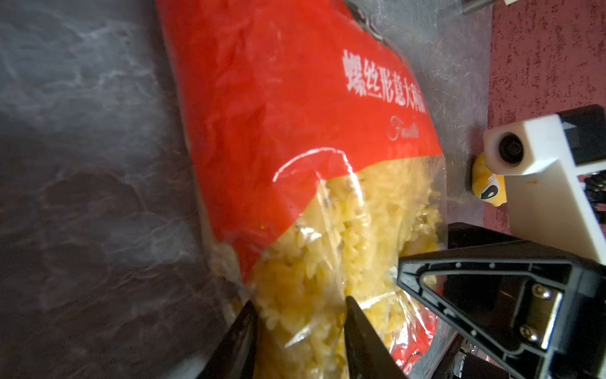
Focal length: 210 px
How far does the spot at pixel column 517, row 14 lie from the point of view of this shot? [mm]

Looks like 520 millimetres.

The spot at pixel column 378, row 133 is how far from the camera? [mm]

That's 92 millimetres.

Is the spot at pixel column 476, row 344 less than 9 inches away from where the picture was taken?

Yes.

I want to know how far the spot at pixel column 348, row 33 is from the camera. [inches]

I'd estimate 3.3 inches.

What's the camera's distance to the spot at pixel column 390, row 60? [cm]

About 10.3 centimetres.

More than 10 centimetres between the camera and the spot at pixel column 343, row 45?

No.

